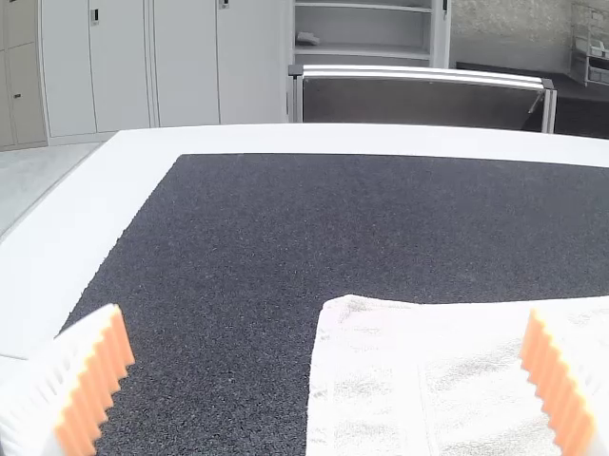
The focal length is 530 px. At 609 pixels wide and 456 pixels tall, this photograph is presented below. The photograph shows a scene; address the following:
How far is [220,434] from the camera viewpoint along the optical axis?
0.335 m

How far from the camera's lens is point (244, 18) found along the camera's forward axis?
3.217 m

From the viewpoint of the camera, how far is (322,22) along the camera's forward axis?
3.501 m

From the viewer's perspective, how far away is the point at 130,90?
3.423 meters

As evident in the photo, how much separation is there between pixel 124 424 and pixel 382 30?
3635 mm

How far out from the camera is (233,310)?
471 mm

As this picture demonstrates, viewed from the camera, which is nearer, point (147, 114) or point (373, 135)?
point (373, 135)

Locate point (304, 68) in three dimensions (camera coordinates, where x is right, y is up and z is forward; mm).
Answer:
(-75, 468, 1393)

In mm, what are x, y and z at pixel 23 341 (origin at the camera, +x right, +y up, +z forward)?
(-296, -100, 409)

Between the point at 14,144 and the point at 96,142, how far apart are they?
85.9 centimetres

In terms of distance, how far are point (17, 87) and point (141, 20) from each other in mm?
1248

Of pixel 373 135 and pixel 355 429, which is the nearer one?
pixel 355 429

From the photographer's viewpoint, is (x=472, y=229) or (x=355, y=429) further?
(x=472, y=229)

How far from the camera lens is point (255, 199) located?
0.696 metres

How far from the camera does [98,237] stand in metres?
0.598

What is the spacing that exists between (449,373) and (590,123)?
3.262 metres

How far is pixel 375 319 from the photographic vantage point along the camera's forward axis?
46.2 centimetres

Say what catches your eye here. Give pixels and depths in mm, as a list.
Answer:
- towel [366, 381]: 389 mm
